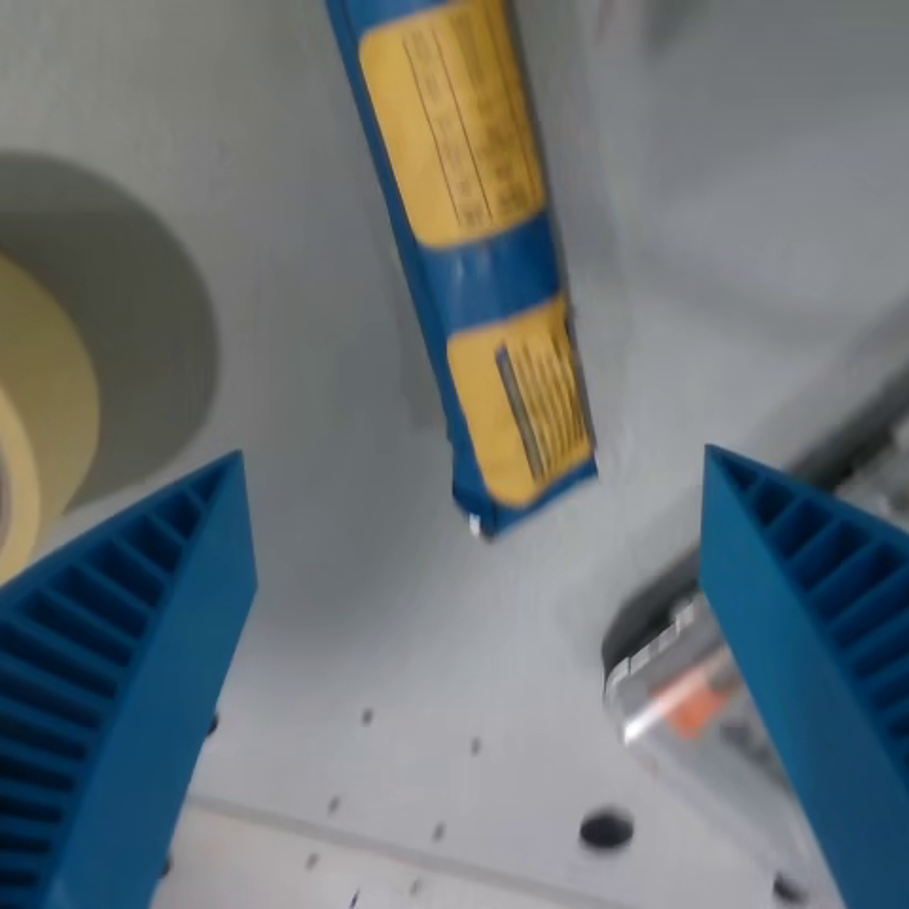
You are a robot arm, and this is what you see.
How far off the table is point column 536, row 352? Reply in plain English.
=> It's 2.8 centimetres up.
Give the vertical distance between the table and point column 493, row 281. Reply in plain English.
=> Its height is 2.9 centimetres.
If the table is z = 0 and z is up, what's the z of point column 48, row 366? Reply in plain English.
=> Its height is 2.4 centimetres.
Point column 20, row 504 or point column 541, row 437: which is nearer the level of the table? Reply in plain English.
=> Point column 541, row 437 is lower.
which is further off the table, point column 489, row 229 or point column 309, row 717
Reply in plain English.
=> Point column 489, row 229 is higher.
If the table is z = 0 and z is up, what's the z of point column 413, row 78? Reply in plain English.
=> It's 3.1 centimetres up.
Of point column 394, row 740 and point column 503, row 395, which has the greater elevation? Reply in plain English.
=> Point column 503, row 395 is higher.
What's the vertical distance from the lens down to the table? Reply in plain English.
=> It's 29.6 centimetres up.
